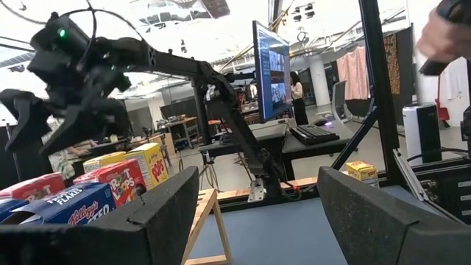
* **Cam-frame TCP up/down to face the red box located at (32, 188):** down
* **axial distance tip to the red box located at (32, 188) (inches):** 6.2
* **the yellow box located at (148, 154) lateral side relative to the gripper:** left
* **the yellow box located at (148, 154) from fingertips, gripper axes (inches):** left by 6.7, down by 4.8, forward by 11.3
